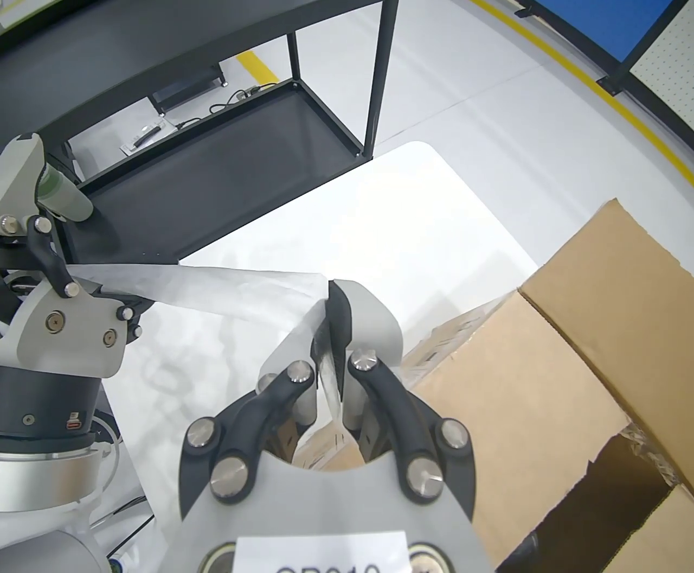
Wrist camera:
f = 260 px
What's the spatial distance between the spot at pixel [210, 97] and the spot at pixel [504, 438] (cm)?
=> 152.3
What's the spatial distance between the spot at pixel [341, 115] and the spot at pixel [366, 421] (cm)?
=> 140.2
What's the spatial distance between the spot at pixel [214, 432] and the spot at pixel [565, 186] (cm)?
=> 160.6
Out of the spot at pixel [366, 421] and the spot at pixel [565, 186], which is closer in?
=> spot at pixel [366, 421]
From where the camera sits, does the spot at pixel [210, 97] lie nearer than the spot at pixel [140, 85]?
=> No
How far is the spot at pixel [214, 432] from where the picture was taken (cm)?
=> 7.0
